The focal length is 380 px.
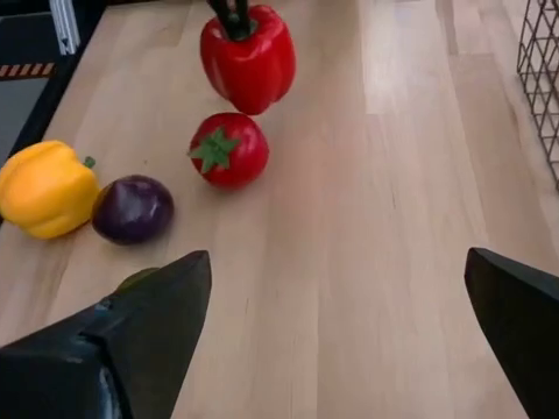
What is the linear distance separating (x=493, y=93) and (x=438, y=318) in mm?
251

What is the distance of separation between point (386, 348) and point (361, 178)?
0.155 m

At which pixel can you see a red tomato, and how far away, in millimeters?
(231, 148), 331 millimeters

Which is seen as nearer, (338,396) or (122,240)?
(338,396)

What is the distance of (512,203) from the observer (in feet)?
1.051

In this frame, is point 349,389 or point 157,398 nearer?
point 157,398

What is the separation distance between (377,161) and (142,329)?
32.7 cm

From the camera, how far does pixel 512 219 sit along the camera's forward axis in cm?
31.3

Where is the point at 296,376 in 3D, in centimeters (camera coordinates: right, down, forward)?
(1.3, 12.5, 28.2)

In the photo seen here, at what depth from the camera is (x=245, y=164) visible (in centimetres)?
33.9

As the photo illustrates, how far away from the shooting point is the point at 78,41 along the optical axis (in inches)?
21.37

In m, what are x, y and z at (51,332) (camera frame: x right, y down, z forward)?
(-0.037, 0.020, 0.063)

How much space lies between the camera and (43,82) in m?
0.512

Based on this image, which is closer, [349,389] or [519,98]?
[349,389]

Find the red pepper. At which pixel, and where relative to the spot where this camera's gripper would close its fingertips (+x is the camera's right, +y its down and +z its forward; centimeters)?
(247, 58), offset (-4.0, -13.7, 18.8)

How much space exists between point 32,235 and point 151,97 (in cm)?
21.0

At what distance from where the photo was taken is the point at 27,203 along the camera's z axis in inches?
12.96

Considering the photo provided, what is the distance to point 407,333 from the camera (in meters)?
0.283

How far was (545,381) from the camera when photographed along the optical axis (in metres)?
0.074
